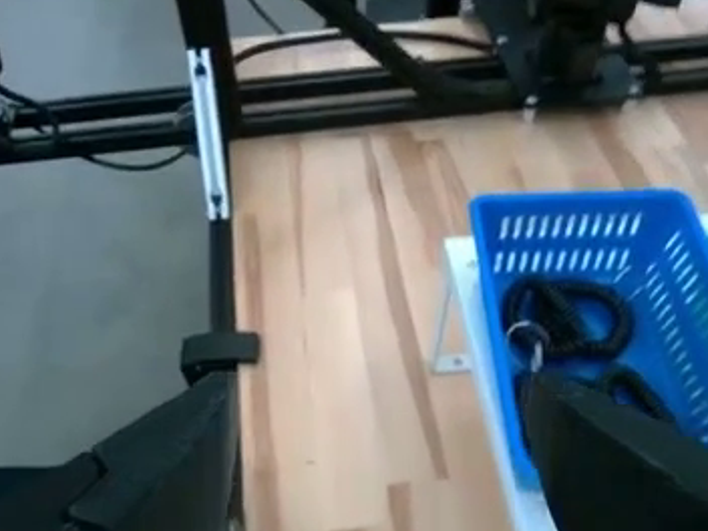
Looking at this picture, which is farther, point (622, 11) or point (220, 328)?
point (622, 11)

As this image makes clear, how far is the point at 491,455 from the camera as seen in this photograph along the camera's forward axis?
1.519ft

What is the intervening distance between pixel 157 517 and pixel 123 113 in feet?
2.237

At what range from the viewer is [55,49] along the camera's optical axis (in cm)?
227.4

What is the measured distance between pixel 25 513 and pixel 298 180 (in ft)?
1.936

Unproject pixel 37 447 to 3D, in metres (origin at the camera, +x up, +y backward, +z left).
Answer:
(-0.396, -1.373, 0.690)

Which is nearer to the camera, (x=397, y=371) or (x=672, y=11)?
(x=397, y=371)

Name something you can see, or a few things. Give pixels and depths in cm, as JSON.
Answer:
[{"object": "blue tray", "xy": [662, 318], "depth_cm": 35.0}]

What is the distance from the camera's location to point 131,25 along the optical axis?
2367mm

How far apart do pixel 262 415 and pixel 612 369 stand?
253mm

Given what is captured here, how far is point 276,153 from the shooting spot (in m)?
0.662

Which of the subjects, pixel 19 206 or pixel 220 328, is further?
pixel 19 206

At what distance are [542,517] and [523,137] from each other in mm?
454

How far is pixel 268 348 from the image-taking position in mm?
519

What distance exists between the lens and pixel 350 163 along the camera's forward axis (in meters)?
0.650

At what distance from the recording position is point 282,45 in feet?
2.474

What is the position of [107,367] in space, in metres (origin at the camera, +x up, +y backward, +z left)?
(-0.237, -1.495, 0.577)

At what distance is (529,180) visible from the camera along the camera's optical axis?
0.636 meters
